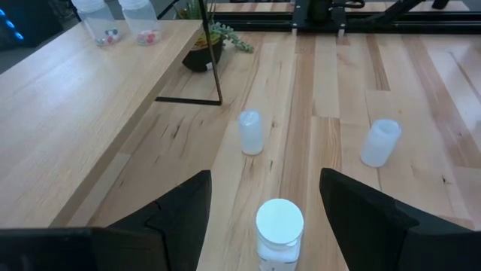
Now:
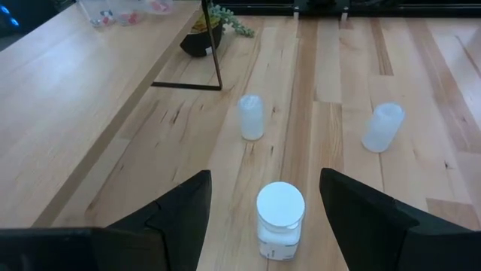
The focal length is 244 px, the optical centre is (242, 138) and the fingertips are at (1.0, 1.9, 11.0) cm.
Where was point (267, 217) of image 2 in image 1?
[266, 234]
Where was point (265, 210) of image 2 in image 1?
[264, 227]
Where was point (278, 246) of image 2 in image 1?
[278, 263]
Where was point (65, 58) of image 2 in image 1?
[70, 76]
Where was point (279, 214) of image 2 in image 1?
[278, 231]
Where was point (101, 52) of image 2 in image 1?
[106, 69]
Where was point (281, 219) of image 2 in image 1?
[280, 236]
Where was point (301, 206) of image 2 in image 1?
[299, 223]
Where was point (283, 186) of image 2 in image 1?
[282, 203]
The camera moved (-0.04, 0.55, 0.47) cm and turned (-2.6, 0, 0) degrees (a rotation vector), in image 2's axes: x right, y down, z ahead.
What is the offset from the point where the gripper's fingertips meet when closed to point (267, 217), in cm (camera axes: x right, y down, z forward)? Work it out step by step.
Same point in image 1: (266, 234)
Lens distortion: small
With the camera's turn undone = (266, 234) rotated by (2.6, 0, 0) degrees = (266, 221)
Shift in y = 221 − 217 = 4 px, too small to triangulate
Estimated depth ≈ 19.3 cm
Right of the camera = (x − centre x) × depth ÷ focal length = (267 − 242) × 19.3 ÷ 244 = 2.0 cm
Down from the camera = (y − centre y) × depth ÷ focal length = (217 − 138) × 19.3 ÷ 244 = 6.2 cm
Offset = (right, down, depth) − fingertips = (2.0, 6.2, 19.3) − (1.0, 1.9, 11.0) = (1.0, 4.3, 8.3) cm
Between the fingers? no
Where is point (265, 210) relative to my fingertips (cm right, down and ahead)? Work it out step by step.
Same point in image 1: (264, 227)
Lens distortion: small
With the camera's turn undone = (264, 227) rotated by (2.6, 0, 0) degrees = (264, 215)
Shift in y = 215 − 210 = 5 px, too small to triangulate
Estimated depth ≈ 19.7 cm
Right of the camera = (x − centre x) × depth ÷ focal length = (265 − 242) × 19.7 ÷ 244 = 1.9 cm
Down from the camera = (y − centre y) × depth ÷ focal length = (210 − 138) × 19.7 ÷ 244 = 5.8 cm
Offset = (right, down, depth) − fingertips = (1.9, 5.8, 19.7) − (1.0, 1.9, 11.0) = (0.9, 3.9, 8.7) cm
Between the fingers? no
